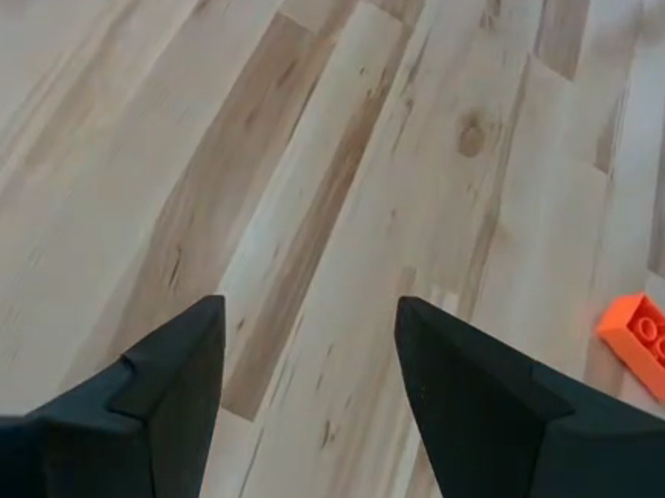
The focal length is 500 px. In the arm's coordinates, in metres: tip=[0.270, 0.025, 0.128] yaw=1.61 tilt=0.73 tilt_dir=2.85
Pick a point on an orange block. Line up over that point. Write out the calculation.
Orange block: pixel (661, 355)
Going straight down, the gripper lands at: (213, 369)
Gap right in the image ~ 0.262 m
Gap up in the image ~ 0.010 m
Image right, in the arm's axes = (cos(yaw), sin(yaw)) = (cos(1.61), sin(1.61)) = (-0.039, 0.999)
Image up, in the arm's axes = (-sin(yaw), cos(yaw)) = (-0.999, -0.039)
Move = gap right * image right + gap up * image up = 0.262 * (-0.039, 0.999) + 0.010 * (-0.999, -0.039) = (-0.020, 0.261) m
Goal = tip + move = (0.270, 0.025) + (-0.020, 0.261) = (0.250, 0.286) m
Distance to move = sqrt((-0.020)**2 + 0.261**2) = 0.262 m
Lined up before moving (within 0.02 m)? 0.262 >= 0.02, so no
